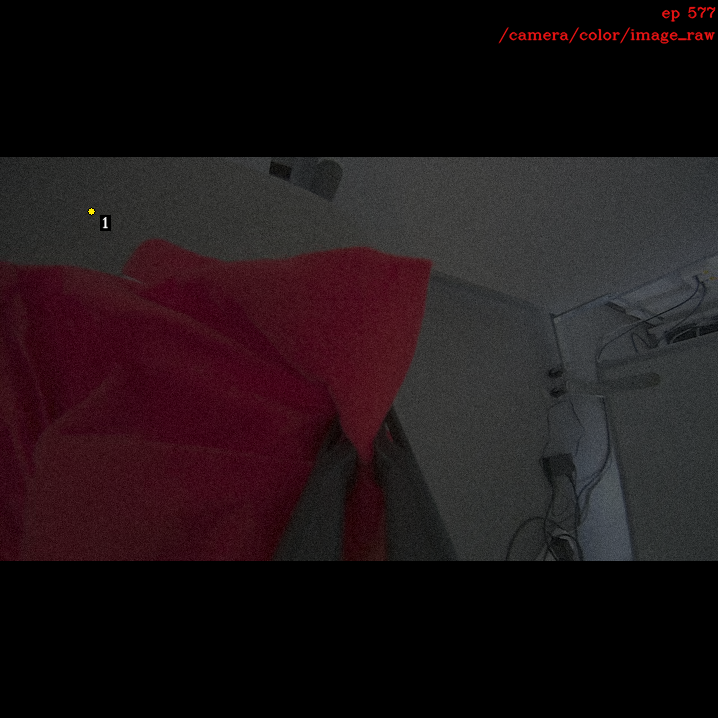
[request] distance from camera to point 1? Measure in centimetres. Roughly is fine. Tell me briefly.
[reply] I'd say 20 cm.
